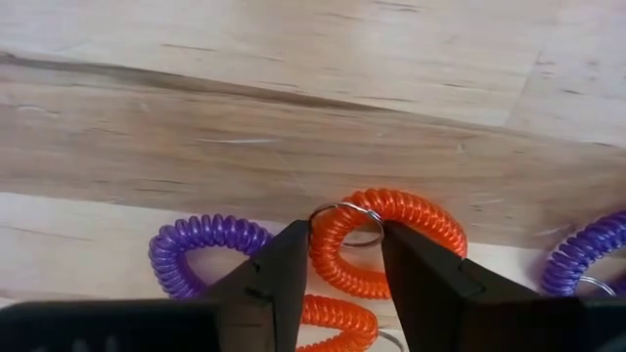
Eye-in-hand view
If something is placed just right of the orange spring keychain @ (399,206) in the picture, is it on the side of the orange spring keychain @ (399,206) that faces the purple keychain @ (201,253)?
no
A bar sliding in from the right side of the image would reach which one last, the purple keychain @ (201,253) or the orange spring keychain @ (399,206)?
the purple keychain
